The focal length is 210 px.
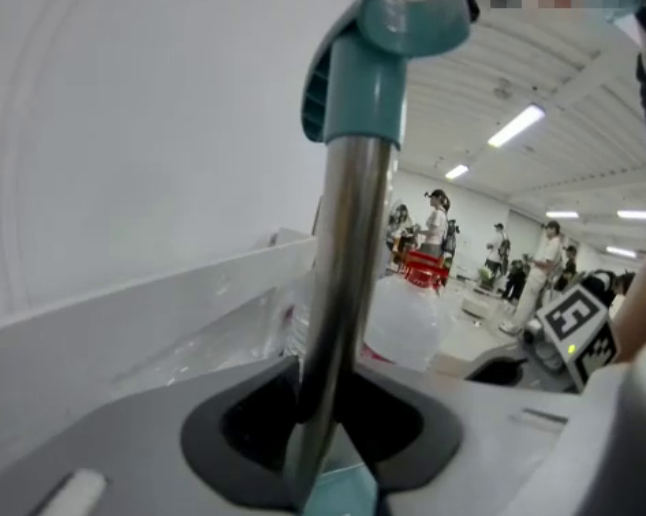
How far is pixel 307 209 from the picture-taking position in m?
1.19

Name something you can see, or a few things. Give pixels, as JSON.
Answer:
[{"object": "grip", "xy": [395, 21]}, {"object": "pole", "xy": [347, 268]}]

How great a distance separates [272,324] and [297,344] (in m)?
0.13

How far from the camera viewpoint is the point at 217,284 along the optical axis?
32.2cm

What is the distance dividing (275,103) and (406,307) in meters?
0.78

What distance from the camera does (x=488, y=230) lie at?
5001mm

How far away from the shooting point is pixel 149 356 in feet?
0.70

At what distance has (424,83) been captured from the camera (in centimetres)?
207.4

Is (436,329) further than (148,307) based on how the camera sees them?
Yes

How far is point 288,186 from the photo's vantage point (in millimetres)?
878

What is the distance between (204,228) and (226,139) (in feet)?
0.80

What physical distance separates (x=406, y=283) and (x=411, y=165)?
18.860ft

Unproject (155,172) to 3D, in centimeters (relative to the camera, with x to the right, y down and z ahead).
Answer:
(-33.4, -17.3, 32.2)

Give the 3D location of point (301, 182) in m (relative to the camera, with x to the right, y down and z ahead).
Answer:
(-0.106, -0.378, 0.985)

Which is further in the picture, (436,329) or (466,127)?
(466,127)

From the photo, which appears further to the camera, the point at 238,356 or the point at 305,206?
the point at 305,206

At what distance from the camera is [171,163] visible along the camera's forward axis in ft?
1.15

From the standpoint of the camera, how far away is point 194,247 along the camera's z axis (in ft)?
1.60
